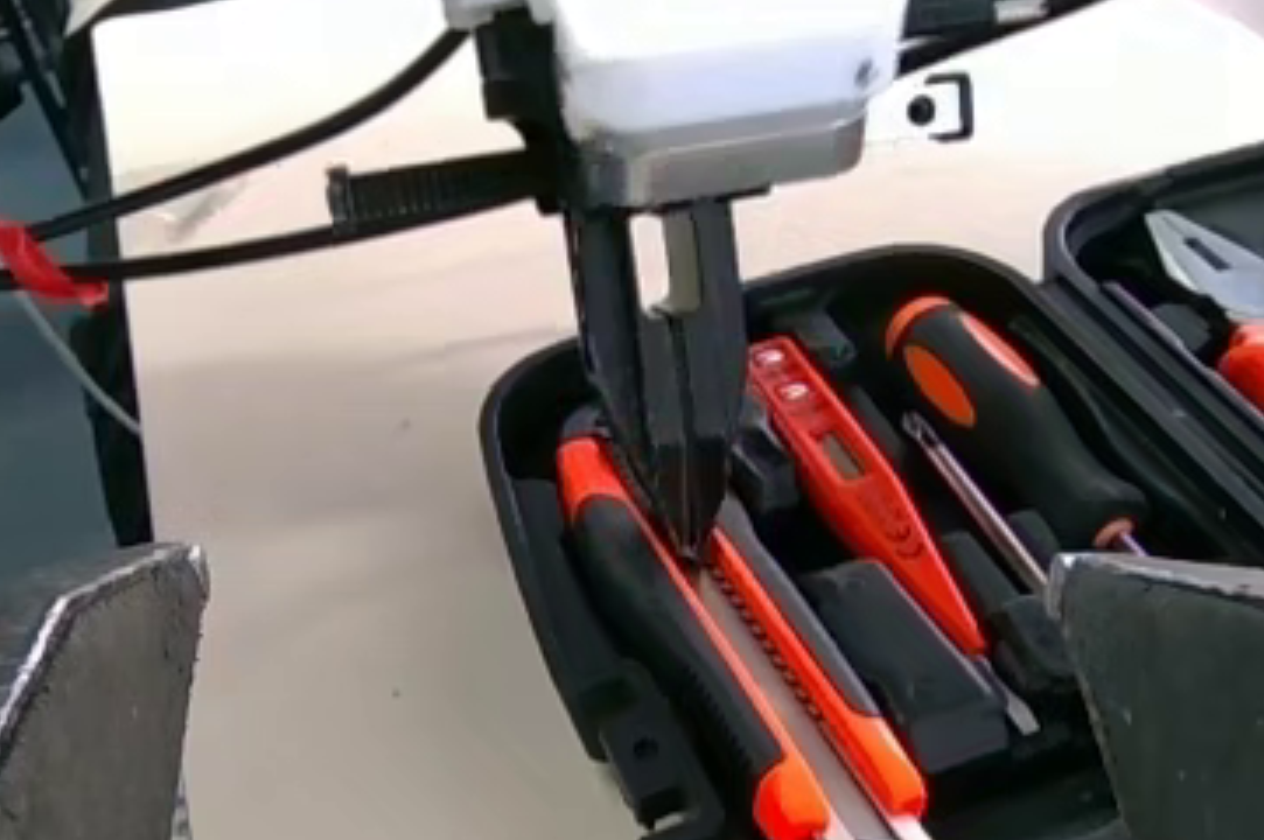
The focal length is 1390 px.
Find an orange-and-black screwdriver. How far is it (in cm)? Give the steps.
Location: (982, 397)
Edges: (967, 463), (1049, 392)
Span in pixels = sqrt((1049 - 967)^2 + (463 - 392)^2) = 108 px
True span ≈ 2.4 cm
Depth = focal length * true span / span in pixels = 1390 * 2.4 / 108 = 30.9 cm
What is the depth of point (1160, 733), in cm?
8.8
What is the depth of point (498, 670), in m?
0.298
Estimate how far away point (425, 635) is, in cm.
30.7
